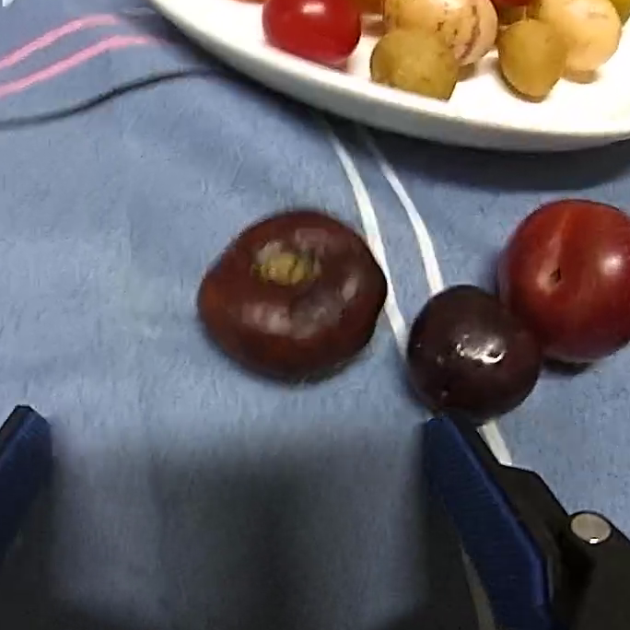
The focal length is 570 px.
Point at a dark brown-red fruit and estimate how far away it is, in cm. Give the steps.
Position in the image: (293, 293)
Opposite edges: (239, 365), (352, 228)
Size in pixels = sqrt((352 - 239)**2 + (365 - 228)**2) = 178 px
True size ~ 4.0 cm
Depth = focal length * true size / size in pixels = 570 * 4.0 / 178 = 12.8 cm
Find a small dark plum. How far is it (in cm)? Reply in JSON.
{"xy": [473, 350], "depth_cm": 11.1}
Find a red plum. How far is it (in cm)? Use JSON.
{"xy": [578, 279], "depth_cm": 10.8}
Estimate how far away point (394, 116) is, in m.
0.142
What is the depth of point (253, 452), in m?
0.119
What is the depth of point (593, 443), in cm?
11.7
